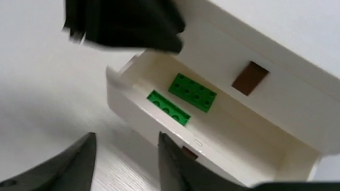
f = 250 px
How far away from the fingertips is the drawer at (143, 113) (meters)?
=> 0.137m
